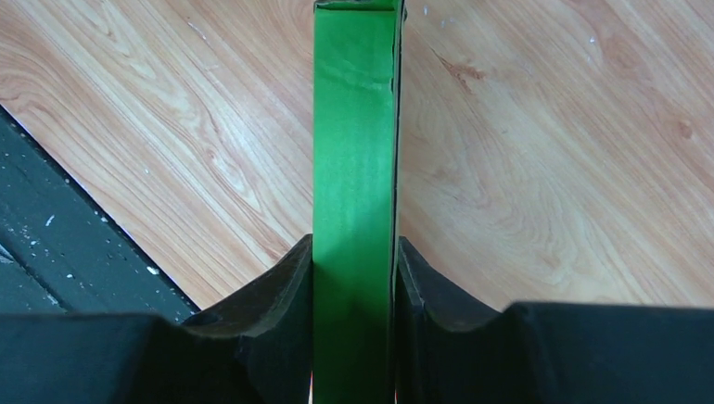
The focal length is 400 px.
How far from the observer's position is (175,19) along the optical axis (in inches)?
8.42

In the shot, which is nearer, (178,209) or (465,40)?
(465,40)

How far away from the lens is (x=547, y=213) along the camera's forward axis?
0.686 feet

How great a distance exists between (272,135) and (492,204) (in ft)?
0.410

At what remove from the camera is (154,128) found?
0.740ft

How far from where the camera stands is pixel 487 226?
0.702ft

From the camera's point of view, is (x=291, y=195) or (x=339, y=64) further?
(x=291, y=195)

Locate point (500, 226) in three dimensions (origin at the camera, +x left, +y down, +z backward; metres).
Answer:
(-0.077, 0.013, -0.213)

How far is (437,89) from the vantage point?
20.5 centimetres

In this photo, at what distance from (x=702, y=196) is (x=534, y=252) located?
85 mm

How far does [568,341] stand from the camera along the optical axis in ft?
0.106

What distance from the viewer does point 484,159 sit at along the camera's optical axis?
20.8 centimetres

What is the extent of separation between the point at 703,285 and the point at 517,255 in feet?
0.310

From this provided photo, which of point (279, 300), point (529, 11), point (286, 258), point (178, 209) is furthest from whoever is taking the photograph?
point (178, 209)

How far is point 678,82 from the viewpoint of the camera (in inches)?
7.56

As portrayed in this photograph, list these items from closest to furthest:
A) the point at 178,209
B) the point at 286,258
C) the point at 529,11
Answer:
the point at 286,258, the point at 529,11, the point at 178,209

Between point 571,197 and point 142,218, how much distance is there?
24.2cm

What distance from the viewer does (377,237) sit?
0.360ft

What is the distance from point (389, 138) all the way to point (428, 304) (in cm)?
4.6

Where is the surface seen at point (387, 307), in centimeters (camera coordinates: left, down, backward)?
(-0.8, 2.9, -11.1)

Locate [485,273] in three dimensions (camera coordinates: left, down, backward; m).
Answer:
(-0.070, 0.039, -0.218)

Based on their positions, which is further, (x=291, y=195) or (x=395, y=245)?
(x=291, y=195)

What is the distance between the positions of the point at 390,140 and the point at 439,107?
11.0 cm
